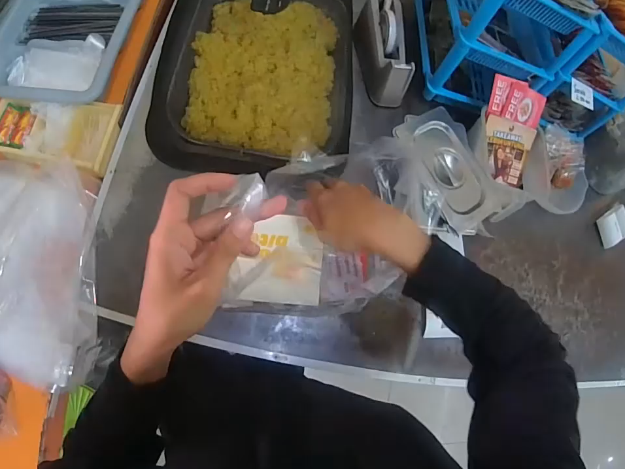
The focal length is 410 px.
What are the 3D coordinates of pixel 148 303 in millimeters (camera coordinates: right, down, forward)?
(-114, 51, 267)

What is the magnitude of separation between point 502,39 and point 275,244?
1.804 feet

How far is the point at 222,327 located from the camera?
1.896ft

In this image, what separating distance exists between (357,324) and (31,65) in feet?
2.39

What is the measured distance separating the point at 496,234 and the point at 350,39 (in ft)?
1.46

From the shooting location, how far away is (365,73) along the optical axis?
693 millimetres

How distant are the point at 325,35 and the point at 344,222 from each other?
42.9 cm

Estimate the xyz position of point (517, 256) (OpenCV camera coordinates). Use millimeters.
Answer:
(387, 48, 684)

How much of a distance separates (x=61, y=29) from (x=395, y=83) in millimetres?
614

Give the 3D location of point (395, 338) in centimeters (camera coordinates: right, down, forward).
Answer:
(13.3, 15.9, 60.4)

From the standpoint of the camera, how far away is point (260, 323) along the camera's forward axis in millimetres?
584

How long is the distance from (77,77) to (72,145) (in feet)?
0.41

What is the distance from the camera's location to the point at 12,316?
0.48 metres

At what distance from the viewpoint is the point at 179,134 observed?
1.820ft

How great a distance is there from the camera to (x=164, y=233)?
26.6cm

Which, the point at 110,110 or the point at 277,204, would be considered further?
the point at 110,110

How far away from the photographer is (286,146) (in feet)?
1.95

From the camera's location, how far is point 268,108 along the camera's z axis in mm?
599

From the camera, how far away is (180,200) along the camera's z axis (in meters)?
0.28
